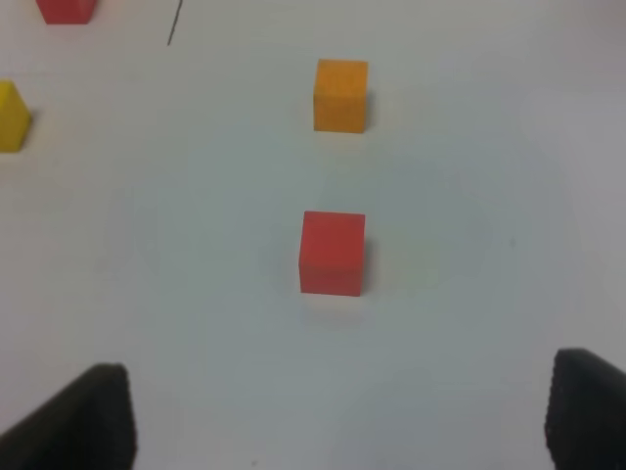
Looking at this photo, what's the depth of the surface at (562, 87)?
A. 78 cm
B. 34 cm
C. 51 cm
C

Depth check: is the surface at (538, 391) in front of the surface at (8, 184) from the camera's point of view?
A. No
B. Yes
B

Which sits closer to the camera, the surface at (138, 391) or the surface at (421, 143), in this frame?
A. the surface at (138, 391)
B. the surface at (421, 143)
A

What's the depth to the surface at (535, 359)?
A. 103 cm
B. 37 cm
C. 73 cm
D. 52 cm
B

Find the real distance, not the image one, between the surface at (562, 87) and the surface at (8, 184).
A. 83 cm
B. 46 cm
B

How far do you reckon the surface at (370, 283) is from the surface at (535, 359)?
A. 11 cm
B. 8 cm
A

